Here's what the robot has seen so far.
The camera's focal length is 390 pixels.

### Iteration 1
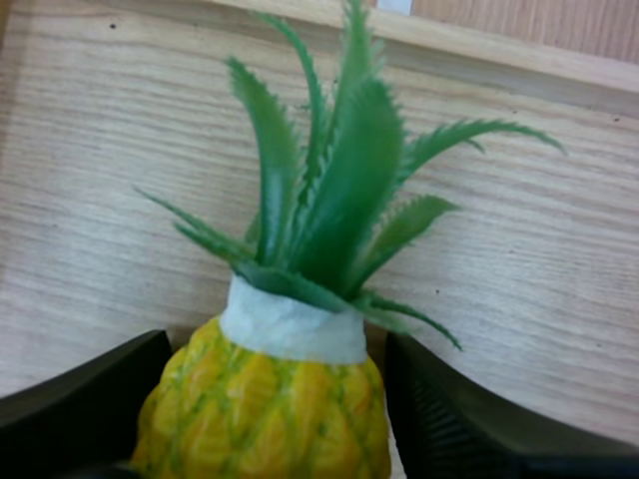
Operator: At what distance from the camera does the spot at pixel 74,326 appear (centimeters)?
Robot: Depth: 12.4 cm.
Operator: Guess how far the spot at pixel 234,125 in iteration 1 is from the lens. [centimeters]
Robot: About 12.5 cm.

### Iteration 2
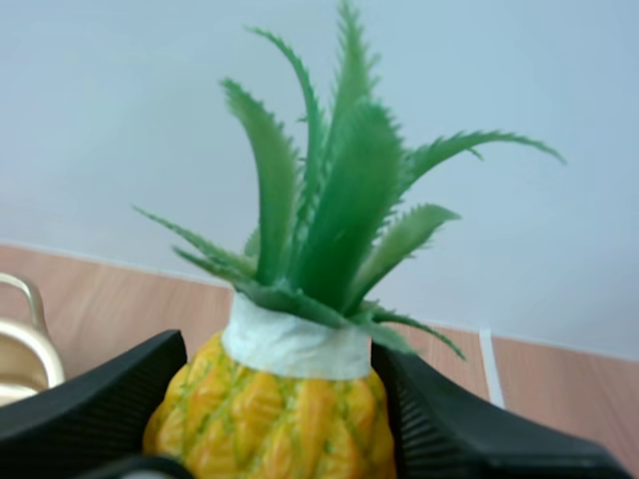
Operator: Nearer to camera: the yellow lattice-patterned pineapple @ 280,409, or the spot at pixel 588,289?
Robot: The yellow lattice-patterned pineapple @ 280,409 is the nearer one.
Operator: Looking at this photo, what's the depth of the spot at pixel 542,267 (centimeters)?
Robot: I'd estimate 32.6 cm.
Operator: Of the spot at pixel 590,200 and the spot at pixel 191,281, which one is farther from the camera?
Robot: I think the spot at pixel 191,281.
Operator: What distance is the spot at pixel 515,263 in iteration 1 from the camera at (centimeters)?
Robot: About 12.6 cm from the camera.
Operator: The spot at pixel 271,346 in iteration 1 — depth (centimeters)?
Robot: Approximately 7.9 cm.
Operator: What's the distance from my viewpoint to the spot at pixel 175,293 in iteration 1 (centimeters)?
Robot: It's roughly 12.4 cm from the lens.
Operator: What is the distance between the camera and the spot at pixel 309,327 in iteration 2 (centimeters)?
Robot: 8.4 cm or so.
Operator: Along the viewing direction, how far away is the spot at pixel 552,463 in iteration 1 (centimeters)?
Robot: Maybe 4.9 cm.
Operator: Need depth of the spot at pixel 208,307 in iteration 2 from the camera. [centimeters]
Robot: Close to 39.4 cm.
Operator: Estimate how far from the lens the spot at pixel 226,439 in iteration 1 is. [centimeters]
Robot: Its depth is about 6.8 cm.
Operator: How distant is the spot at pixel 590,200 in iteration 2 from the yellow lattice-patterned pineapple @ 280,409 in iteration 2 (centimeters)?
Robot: Estimated: 28.4 cm.
